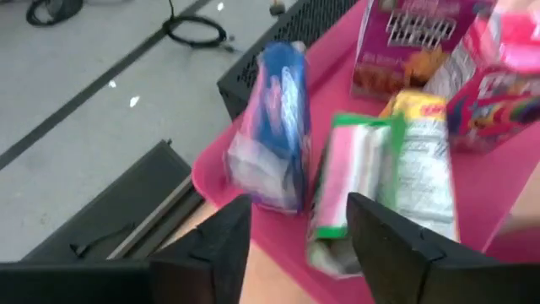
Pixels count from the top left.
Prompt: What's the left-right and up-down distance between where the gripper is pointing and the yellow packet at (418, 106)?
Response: 9.0cm to the right and 2.3cm up, then it's aligned.

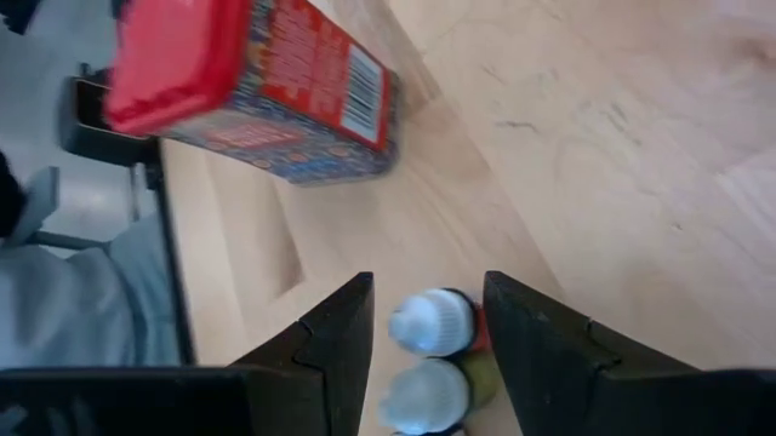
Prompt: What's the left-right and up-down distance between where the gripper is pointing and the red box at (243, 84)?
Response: 4.9cm to the left and 5.3cm up, then it's aligned.

